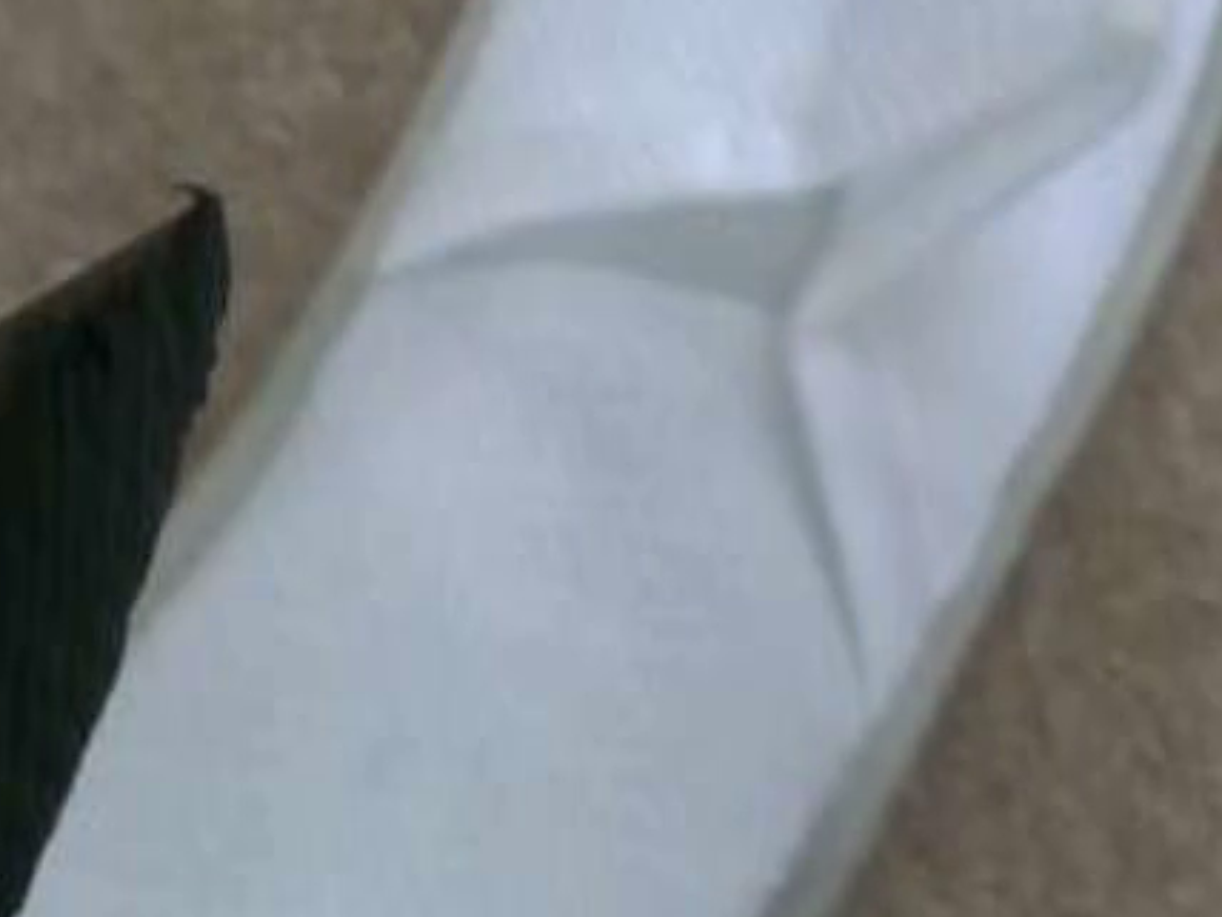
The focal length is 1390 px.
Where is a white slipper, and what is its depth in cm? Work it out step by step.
Location: (575, 581)
Endpoints: (349, 253), (999, 582)
Size in the image = √((999 - 349)² + (582 - 253)²) = 729 px
True size ≈ 9.6 cm
Depth = focal length · true size / size in the image = 1390 · 9.6 / 729 = 18.3 cm
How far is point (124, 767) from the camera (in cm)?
15.5
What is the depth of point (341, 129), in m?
0.21
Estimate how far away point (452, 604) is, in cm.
16.7
